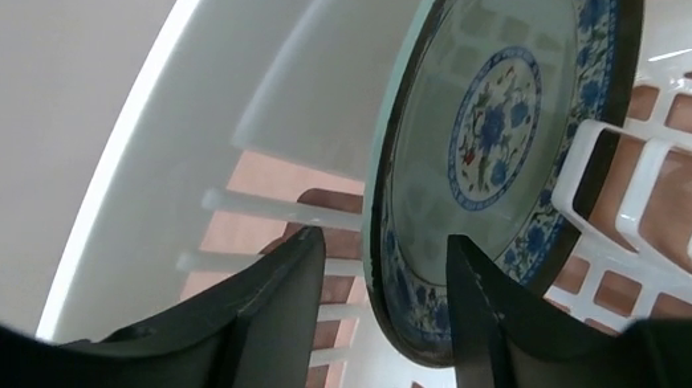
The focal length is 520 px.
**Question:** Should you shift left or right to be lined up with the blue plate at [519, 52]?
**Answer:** right

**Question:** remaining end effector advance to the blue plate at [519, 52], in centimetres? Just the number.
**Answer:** 4.6

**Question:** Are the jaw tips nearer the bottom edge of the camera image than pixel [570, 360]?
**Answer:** no

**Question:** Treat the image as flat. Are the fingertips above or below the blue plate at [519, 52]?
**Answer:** below

